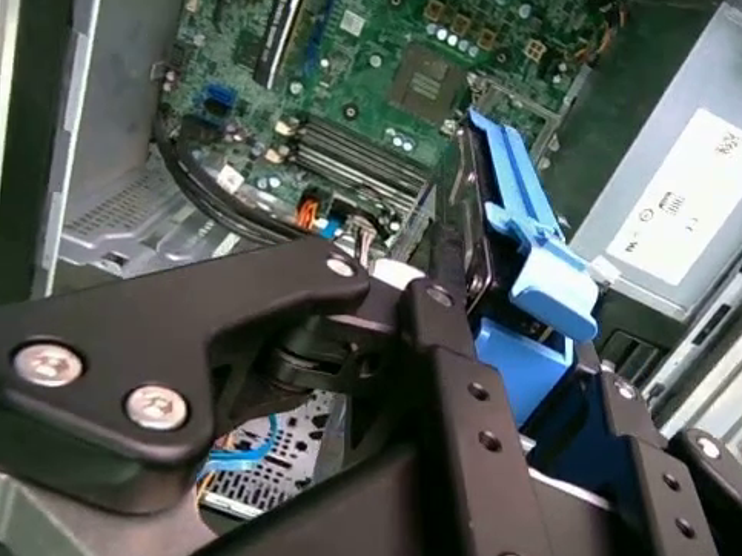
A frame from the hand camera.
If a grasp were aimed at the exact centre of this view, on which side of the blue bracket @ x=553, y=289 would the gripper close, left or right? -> left
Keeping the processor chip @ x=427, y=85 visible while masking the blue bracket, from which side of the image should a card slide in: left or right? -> right
